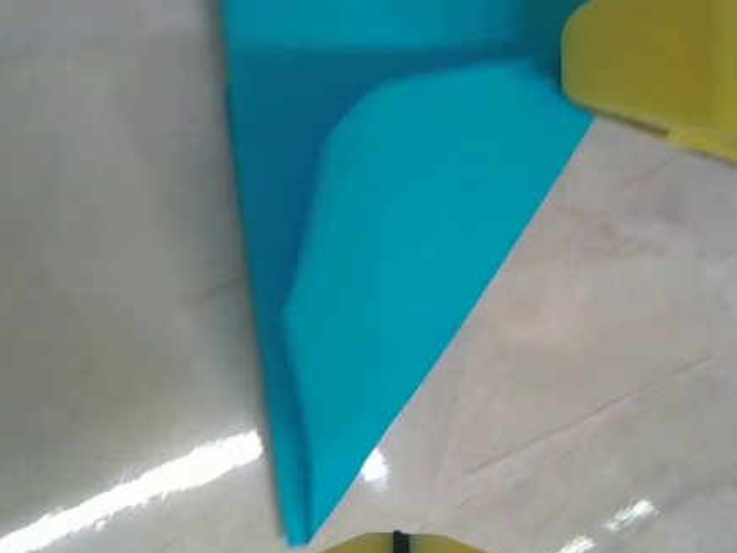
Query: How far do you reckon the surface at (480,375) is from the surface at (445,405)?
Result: 0.012 meters.
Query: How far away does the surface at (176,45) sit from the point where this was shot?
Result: 0.121 meters.
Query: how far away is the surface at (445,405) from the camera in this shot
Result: 0.159 meters.
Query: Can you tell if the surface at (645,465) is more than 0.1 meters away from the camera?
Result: Yep.
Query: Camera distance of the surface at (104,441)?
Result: 0.121 meters.
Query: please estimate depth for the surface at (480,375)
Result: 0.164 meters.
